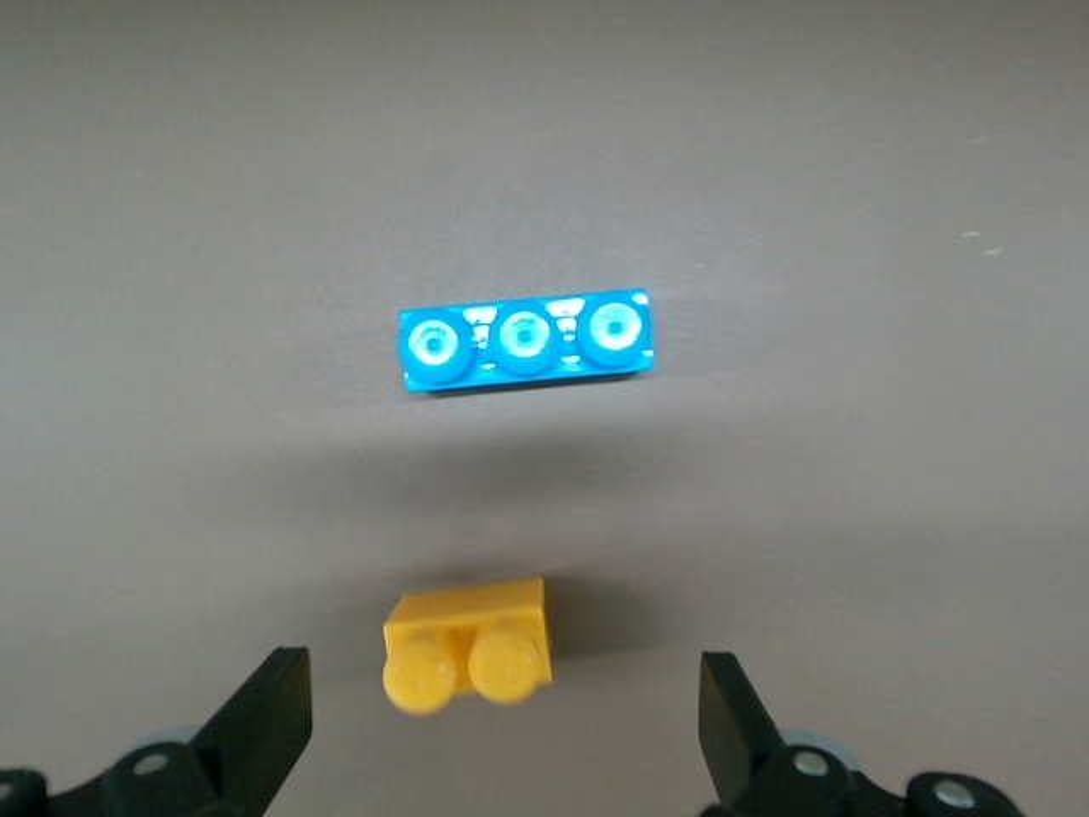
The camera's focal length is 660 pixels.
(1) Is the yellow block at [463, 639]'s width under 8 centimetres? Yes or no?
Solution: Yes
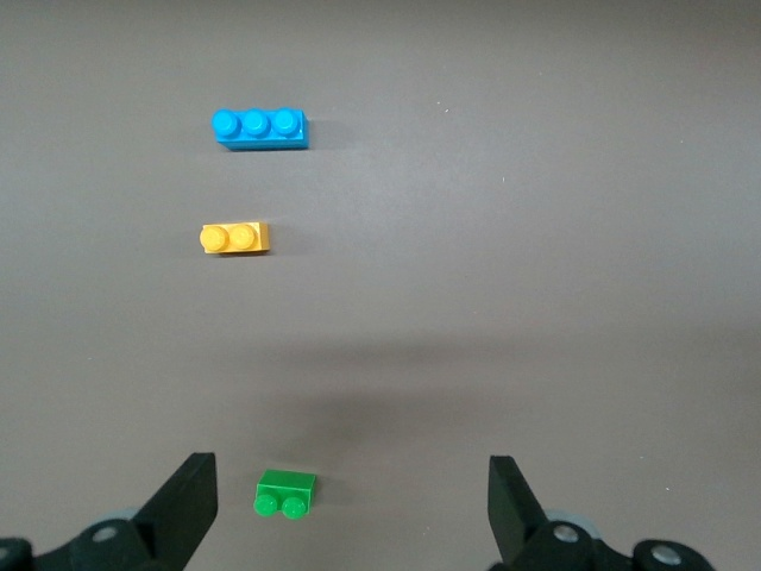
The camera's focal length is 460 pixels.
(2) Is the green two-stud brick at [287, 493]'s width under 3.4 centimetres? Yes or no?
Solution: No
